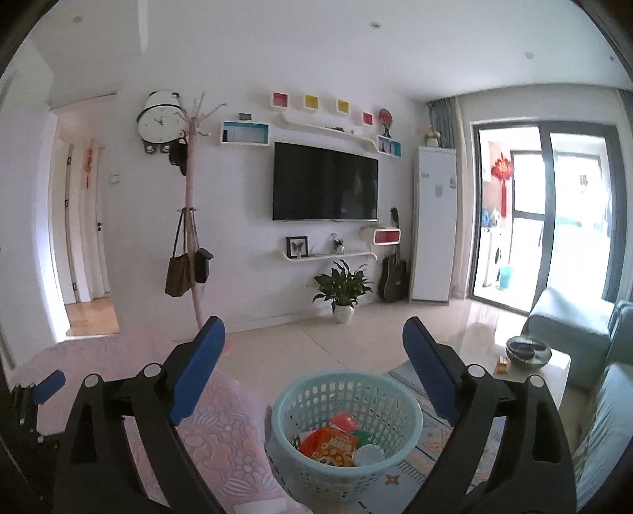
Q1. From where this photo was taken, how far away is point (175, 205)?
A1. approximately 152 cm

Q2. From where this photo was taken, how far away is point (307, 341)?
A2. approximately 180 cm

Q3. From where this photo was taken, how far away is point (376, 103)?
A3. approximately 222 cm

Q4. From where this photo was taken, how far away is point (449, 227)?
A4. approximately 232 cm

